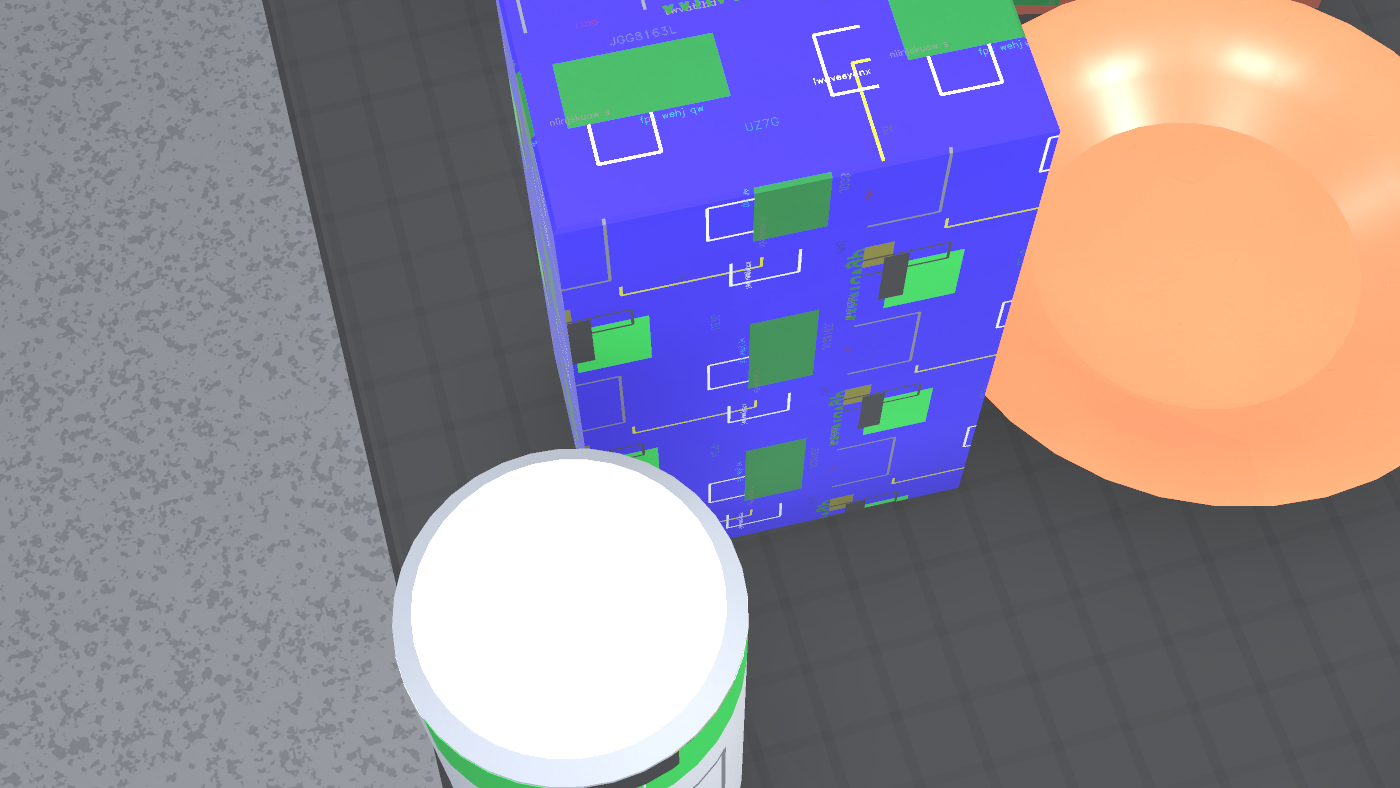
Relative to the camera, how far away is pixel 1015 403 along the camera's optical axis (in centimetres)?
49.4

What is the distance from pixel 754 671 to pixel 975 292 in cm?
12.7

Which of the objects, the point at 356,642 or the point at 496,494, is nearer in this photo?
the point at 496,494

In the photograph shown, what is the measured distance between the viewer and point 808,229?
0.367 m

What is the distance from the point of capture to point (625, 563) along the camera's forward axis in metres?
0.369

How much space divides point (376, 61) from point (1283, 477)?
0.272 metres

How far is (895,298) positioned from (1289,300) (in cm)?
16.9

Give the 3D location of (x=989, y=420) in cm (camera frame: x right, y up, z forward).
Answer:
(7.5, -0.7, 51.5)

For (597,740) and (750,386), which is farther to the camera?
(750,386)

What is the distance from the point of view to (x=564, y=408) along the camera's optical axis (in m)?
0.517

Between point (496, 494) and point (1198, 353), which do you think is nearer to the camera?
point (496, 494)

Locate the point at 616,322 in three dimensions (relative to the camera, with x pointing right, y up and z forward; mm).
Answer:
(-16, 14, 382)

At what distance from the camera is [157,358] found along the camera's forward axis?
3.983 ft

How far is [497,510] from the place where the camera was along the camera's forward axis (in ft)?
1.226

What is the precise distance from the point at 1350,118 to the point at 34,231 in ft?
3.049

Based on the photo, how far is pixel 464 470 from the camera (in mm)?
510

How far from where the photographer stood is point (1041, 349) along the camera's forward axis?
0.514 m
